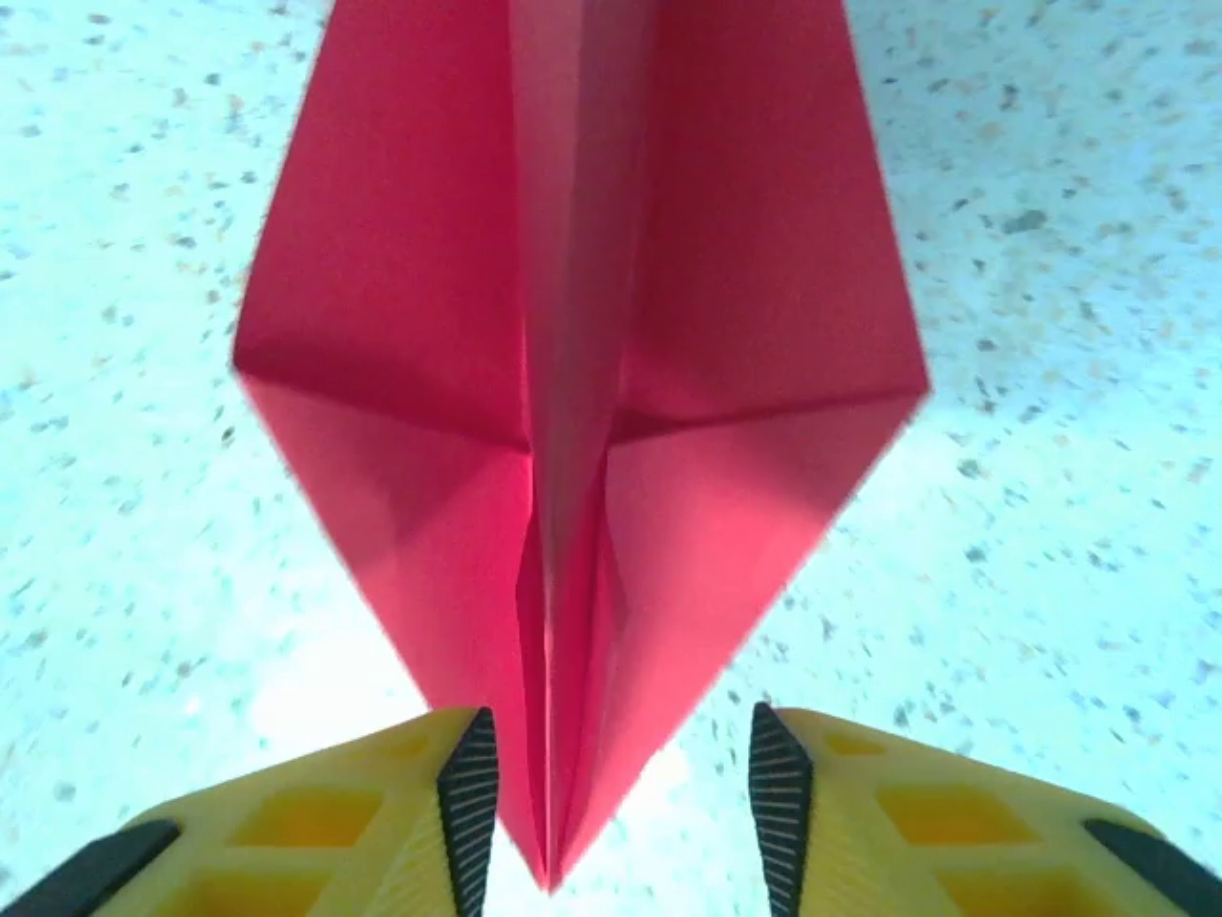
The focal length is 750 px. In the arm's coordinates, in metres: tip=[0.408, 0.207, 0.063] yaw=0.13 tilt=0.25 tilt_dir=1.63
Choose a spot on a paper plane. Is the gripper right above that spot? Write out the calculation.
Paper plane: pixel (573, 383)
Spot straight below the gripper: (619, 615)
Error right in the image ≈ -0.008 m
Error up in the image ≈ 0.042 m
Image right, in the arm's axes = (cos(yaw), sin(yaw)) = (cos(0.13), sin(0.13)) = (0.992, 0.130)
Image up, in the arm's axes = (-sin(yaw), cos(yaw)) = (-0.130, 0.992)
Move = error right × image right + error up × image up = -0.008 × (0.992, 0.130) + 0.042 × (-0.130, 0.992) = (-0.013, 0.041) m
New position = tip + move = (0.408, 0.207) + (-0.013, 0.041) = (0.395, 0.248) m
Length of the move = √((-0.013)² + 0.041²) = 0.043 m
Lined up (within 0.02 m)? 0.043 ≥ 0.02, so no
